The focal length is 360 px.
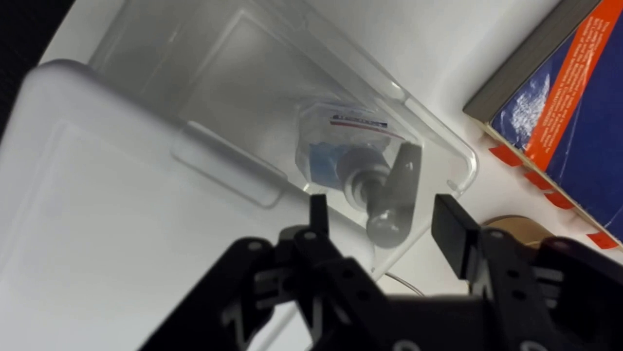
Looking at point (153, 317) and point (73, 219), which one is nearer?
point (73, 219)

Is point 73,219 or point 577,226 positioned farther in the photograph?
point 577,226

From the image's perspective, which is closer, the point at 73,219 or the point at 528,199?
the point at 73,219

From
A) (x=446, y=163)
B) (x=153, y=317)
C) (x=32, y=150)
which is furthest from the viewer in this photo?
(x=446, y=163)

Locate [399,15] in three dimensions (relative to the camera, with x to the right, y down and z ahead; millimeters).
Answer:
(66, -126, 279)

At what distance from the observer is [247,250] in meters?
0.113

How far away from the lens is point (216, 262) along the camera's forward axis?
0.109 metres

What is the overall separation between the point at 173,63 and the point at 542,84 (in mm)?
283

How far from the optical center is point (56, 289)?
0.218 m

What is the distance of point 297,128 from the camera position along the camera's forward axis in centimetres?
30.6

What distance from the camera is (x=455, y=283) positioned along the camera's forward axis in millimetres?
388

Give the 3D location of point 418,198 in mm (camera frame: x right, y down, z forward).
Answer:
(99, 21, 344)

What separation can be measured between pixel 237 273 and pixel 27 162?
0.151 meters

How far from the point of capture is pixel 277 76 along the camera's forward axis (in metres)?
0.294

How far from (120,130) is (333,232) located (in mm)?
120

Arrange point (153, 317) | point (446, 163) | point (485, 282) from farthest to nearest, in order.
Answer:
point (446, 163) → point (153, 317) → point (485, 282)

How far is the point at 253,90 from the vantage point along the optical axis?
0.298 m

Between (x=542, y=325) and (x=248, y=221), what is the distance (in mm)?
151

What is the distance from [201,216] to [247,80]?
139 millimetres

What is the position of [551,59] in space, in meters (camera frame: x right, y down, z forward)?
(0.170, -0.084, 0.257)

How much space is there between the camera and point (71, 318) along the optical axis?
22.8cm

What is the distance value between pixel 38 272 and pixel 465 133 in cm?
33.2

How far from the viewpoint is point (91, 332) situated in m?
0.233
